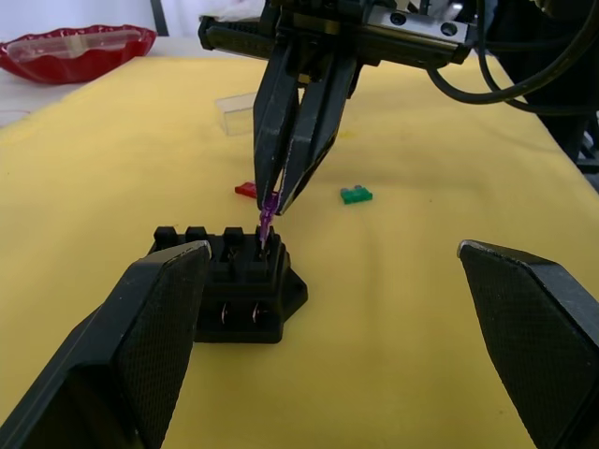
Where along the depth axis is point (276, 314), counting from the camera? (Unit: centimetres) Roughly 15.7 centimetres.
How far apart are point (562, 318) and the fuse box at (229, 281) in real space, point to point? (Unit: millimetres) Roughly 118 millimetres.
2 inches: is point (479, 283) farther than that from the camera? Yes.
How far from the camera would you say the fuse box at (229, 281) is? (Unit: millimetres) Roughly 154 millimetres.
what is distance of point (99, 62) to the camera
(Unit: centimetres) Roughly 53.3 centimetres.
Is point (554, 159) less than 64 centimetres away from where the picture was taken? Yes.
